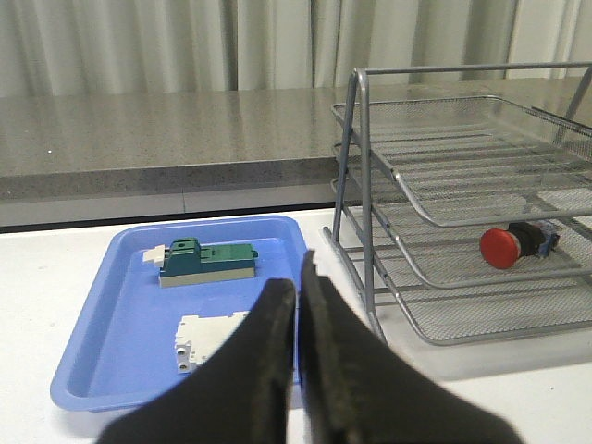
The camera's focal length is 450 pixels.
1. Who is nearer to the camera, the surface at 472,360 or the surface at 247,309?
The surface at 472,360
2. how far behind the surface at 548,302, depth-wise, is the surface at 234,66?
Around 0.73 m
3. Estimate how far the surface at 472,360 lies from the surface at 247,309 in the physical scene.
Around 0.25 m
4. Is the surface at 525,39 less than 2 m from the camera? (Y/N)
Y
5. Say the depth of the surface at 425,15.
Around 1.29 m
